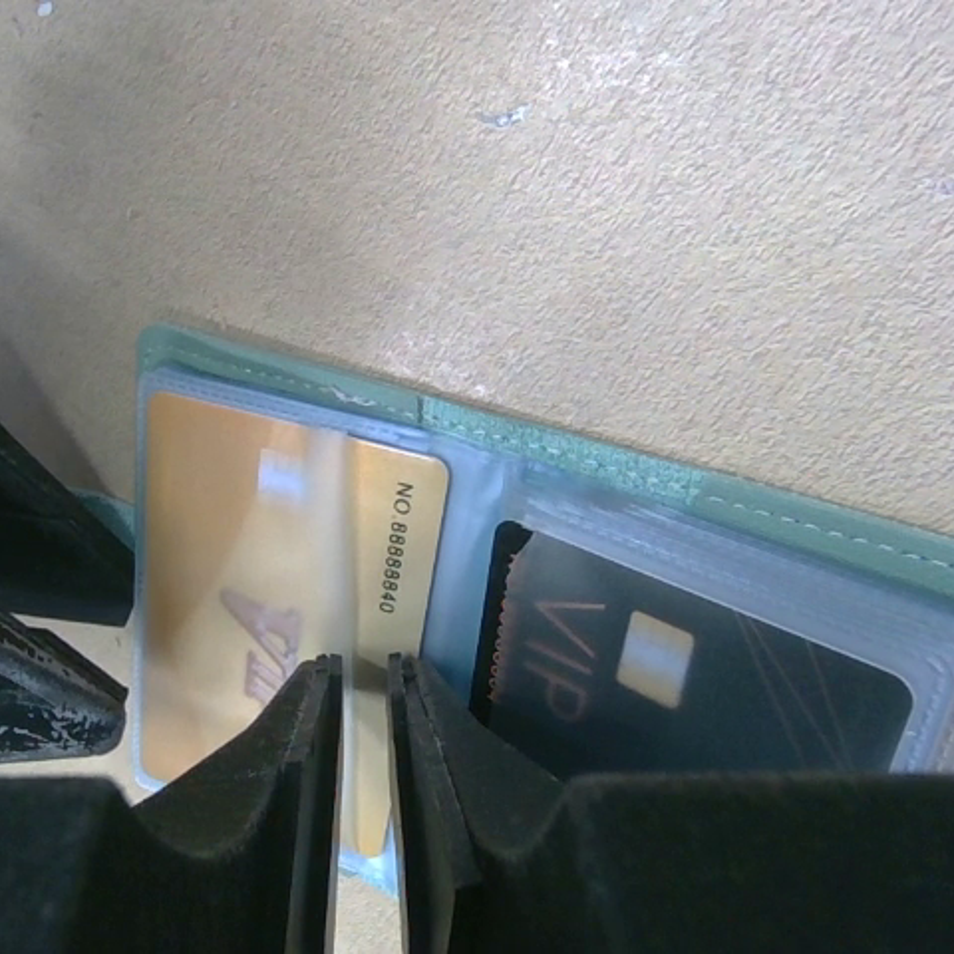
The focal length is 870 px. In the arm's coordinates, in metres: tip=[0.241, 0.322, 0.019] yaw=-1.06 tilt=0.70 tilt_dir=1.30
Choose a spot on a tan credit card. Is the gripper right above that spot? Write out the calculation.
Tan credit card: pixel (295, 511)
Spot straight below the gripper: (383, 681)
Gap right in the picture ≈ -0.015 m
Gap up in the picture ≈ 0.030 m
Picture right, in the arm's axes = (cos(yaw), sin(yaw)) = (cos(-1.06), sin(-1.06)) = (0.489, -0.872)
Picture up, in the arm's axes = (-sin(yaw), cos(yaw)) = (0.872, 0.489)
Move = gap right · picture right + gap up · picture up = -0.015 · (0.489, -0.872) + 0.030 · (0.872, 0.489) = (0.019, 0.028) m
Target = tip + move = (0.241, 0.322) + (0.019, 0.028) = (0.260, 0.350) m
Length of the move = √(0.019² + 0.028²) = 0.034 m
Lined up (within 0.02 m)? 0.034 ≥ 0.02, so no
